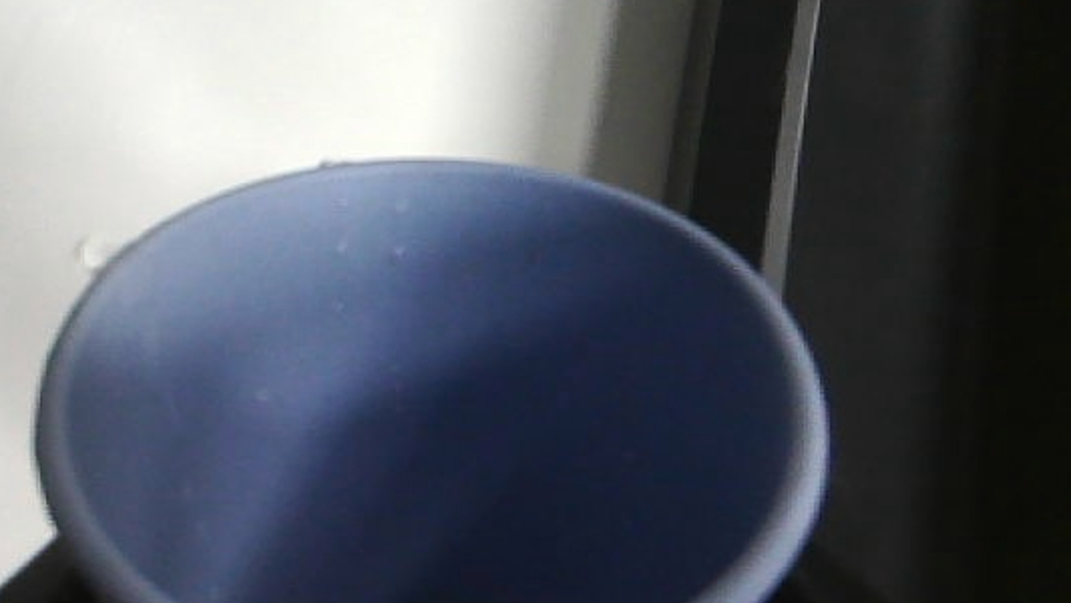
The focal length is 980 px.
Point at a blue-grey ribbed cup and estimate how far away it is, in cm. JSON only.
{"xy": [431, 453], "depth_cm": 14.6}
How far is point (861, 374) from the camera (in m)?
0.296
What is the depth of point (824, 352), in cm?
29.3
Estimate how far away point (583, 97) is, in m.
0.343
